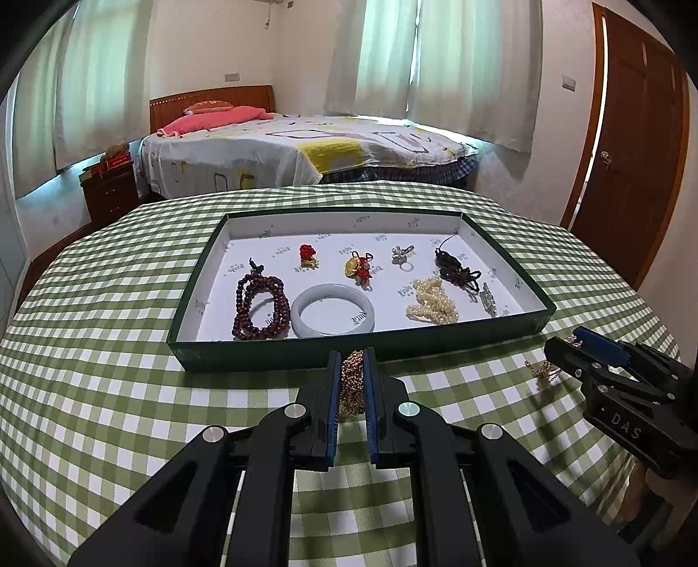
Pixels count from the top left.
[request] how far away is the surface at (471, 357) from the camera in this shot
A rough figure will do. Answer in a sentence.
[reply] The camera's distance to the surface at (471, 357) comes out to 20cm.
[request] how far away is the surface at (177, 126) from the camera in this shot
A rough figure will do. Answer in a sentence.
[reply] The camera's distance to the surface at (177, 126) comes out to 140cm.
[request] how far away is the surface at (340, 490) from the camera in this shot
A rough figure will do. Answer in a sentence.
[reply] The camera's distance to the surface at (340, 490) comes out to 12cm.
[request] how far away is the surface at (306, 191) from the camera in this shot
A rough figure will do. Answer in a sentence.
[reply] The camera's distance to the surface at (306, 191) comes out to 50cm.
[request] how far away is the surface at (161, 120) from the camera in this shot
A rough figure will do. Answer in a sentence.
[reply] The camera's distance to the surface at (161, 120) comes out to 146cm.
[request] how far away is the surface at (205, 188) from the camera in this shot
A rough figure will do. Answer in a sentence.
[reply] The camera's distance to the surface at (205, 188) comes out to 88cm.
